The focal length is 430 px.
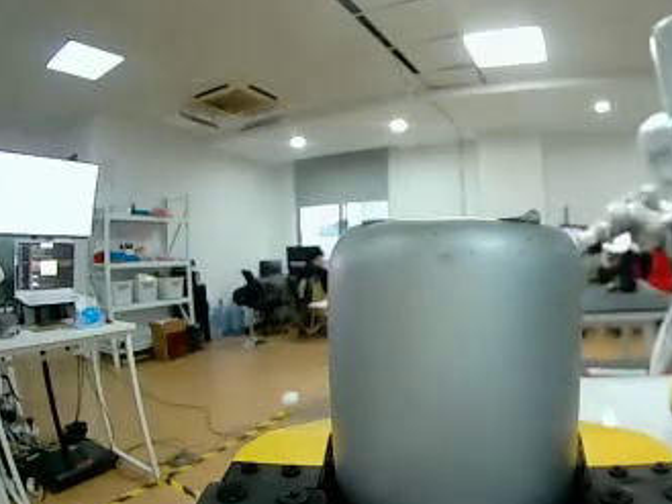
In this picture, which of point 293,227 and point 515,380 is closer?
point 515,380

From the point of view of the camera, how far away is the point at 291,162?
20.607 ft

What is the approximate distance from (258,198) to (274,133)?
111.5cm

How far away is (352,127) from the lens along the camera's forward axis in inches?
191.46

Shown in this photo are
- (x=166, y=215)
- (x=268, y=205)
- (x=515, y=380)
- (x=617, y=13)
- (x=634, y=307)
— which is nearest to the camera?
(x=515, y=380)

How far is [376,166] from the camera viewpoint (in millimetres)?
5574

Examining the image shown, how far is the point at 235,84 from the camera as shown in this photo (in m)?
3.833

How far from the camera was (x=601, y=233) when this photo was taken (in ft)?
4.900

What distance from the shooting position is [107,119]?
4.292 m

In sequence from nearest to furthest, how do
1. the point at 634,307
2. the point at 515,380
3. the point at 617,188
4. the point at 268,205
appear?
the point at 515,380
the point at 634,307
the point at 617,188
the point at 268,205

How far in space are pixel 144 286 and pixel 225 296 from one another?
128.7 centimetres

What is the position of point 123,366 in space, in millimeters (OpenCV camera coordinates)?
(-2173, 1090, 3830)

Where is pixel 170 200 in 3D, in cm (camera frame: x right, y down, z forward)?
(-202.2, -57.6, 492.7)

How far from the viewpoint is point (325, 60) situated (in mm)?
3392

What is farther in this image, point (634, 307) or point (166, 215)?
point (166, 215)

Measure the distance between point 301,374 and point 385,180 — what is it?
2.871 m

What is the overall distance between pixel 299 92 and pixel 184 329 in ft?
8.881

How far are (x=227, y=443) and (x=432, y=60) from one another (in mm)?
3223

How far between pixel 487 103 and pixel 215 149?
3408 mm

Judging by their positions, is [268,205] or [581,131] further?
[268,205]

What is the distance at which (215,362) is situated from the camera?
4.109m

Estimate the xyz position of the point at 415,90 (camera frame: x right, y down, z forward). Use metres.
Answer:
(0.726, -1.590, 4.009)

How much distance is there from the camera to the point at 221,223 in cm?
547.3
